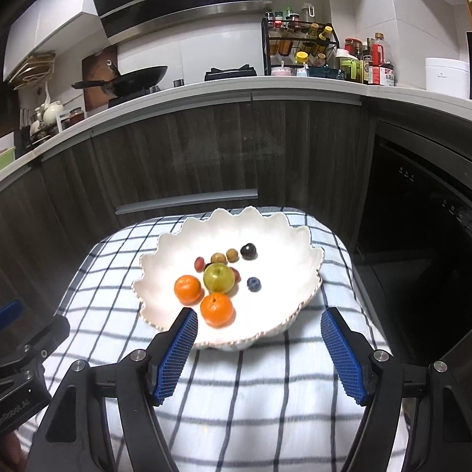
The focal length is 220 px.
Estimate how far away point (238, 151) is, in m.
0.673
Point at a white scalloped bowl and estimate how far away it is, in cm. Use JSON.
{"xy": [287, 264], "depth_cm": 37.0}
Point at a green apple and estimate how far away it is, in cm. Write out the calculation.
Position in the image: (219, 276)
Edge pixels: (203, 277), (234, 277)
Span in pixels = 234 − 203 = 31 px
Physical span ≈ 4.7 cm
Distance from the camera = focal length × physical span / span in pixels = 220 × 4.7 / 31 = 33.4 cm
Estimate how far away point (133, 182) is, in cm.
70.5
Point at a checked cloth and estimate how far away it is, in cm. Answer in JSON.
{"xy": [271, 405], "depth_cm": 21.0}
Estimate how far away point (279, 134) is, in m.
0.639
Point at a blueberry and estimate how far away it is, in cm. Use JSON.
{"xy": [253, 282], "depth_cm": 34.3}
